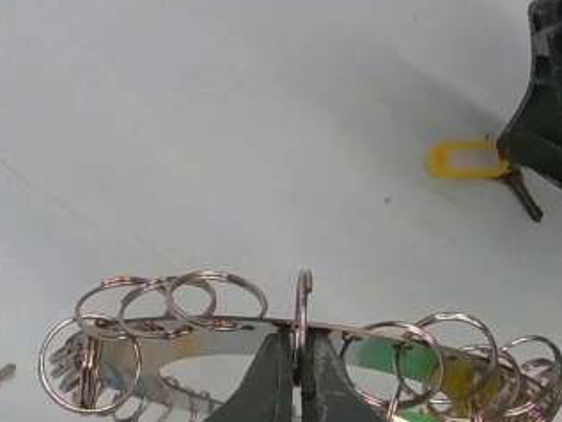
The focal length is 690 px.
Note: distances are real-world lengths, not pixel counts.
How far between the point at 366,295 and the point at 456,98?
0.464 feet

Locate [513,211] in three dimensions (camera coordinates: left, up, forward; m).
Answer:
(-0.136, -0.001, 0.401)

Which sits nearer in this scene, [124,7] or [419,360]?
[419,360]

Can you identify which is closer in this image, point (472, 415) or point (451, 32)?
point (472, 415)

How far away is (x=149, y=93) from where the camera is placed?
0.467 m

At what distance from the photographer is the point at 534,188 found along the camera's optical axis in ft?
1.329

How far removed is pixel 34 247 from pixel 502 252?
0.281 meters

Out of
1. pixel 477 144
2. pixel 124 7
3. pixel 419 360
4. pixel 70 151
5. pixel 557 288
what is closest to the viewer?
pixel 419 360

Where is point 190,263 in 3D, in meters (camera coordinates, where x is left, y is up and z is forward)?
(0.053, -0.032, 0.413)

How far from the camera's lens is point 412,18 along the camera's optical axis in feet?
1.533

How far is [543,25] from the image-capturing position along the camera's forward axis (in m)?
0.302

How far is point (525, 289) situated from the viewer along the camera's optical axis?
0.381m

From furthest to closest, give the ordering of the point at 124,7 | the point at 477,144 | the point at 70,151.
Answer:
the point at 124,7 → the point at 70,151 → the point at 477,144

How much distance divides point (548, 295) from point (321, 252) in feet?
0.427

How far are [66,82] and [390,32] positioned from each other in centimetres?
22.0

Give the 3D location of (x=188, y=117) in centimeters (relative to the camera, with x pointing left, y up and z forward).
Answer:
(5.9, 5.9, 45.5)

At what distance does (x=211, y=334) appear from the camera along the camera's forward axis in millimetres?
163

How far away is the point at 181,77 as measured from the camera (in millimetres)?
470

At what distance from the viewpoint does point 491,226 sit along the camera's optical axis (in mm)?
399

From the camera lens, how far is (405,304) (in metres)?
0.386

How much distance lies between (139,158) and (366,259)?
0.522 feet

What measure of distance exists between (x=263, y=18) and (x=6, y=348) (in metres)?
0.269

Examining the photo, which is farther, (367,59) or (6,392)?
(367,59)
